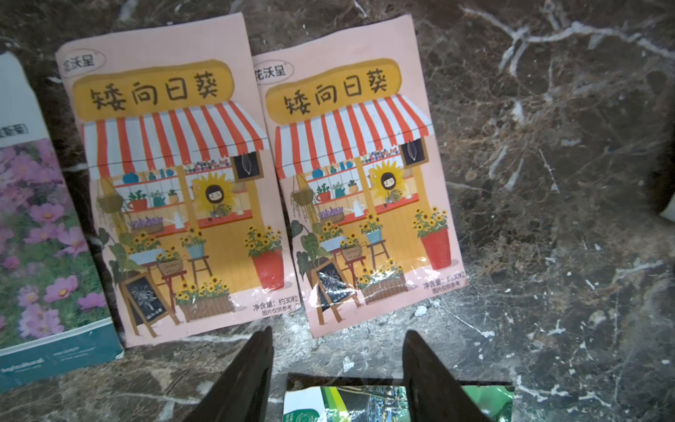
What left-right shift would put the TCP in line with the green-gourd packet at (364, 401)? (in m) 0.021 metres right, approximately.
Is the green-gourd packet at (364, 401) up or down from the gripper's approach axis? Go down.
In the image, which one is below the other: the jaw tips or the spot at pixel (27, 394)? The spot at pixel (27, 394) appears below the jaw tips in the image.
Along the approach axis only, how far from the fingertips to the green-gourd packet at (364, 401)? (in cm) 3.0 centimetres forward.
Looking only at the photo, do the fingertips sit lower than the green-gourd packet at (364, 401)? No.
